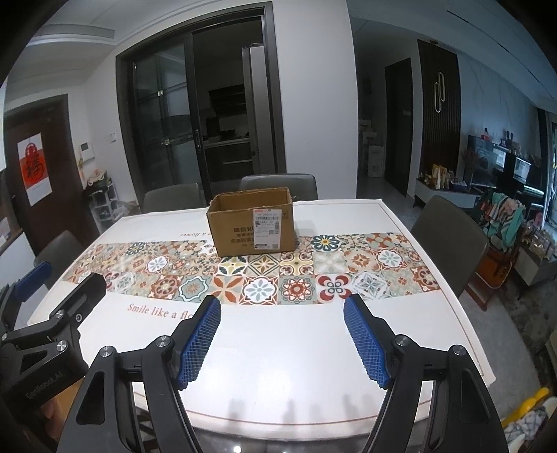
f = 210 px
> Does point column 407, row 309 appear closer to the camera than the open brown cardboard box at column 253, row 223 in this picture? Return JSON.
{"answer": true}
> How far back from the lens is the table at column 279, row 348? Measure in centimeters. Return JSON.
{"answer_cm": 36.7}
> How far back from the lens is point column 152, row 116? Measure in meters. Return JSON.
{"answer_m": 1.500}
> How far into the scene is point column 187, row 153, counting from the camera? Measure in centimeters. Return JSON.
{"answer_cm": 172.4}
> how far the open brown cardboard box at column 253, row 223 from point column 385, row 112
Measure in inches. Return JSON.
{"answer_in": 143.6}
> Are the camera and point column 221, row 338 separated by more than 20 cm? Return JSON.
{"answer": true}
